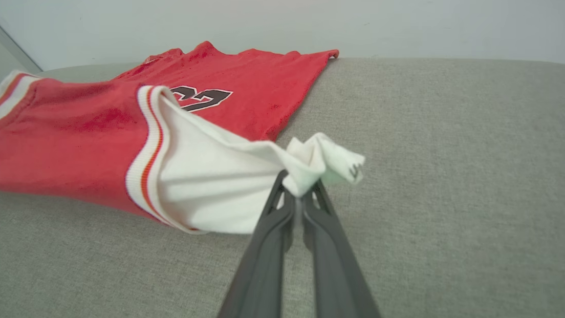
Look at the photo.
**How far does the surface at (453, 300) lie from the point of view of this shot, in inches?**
That's 5.5 inches.

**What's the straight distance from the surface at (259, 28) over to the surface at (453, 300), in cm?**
Roughly 54.2 centimeters.

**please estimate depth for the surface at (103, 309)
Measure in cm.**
Somewhere near 17.5 centimeters.

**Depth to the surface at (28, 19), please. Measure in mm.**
Maybe 668 millimeters.

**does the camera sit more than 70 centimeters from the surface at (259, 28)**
No.

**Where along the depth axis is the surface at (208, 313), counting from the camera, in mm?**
Depth: 160 millimeters.

